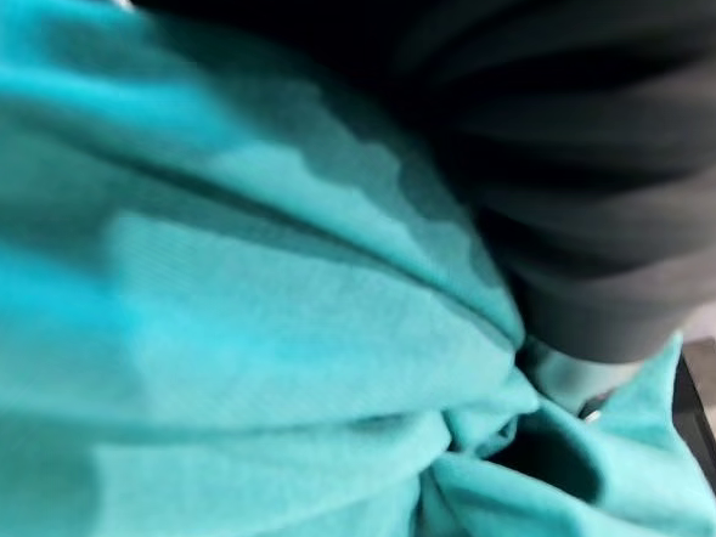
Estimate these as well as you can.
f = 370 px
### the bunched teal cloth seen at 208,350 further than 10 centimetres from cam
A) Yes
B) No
B)

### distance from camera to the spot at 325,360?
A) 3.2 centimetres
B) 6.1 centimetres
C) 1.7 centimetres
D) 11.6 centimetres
B)

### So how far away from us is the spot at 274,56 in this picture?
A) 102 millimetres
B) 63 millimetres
B)

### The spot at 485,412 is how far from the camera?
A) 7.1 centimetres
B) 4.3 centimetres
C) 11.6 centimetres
A)

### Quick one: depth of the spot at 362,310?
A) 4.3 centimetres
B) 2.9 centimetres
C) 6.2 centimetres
C)

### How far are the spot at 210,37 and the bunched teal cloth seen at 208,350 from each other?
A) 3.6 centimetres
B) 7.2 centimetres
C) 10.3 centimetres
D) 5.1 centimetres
D)

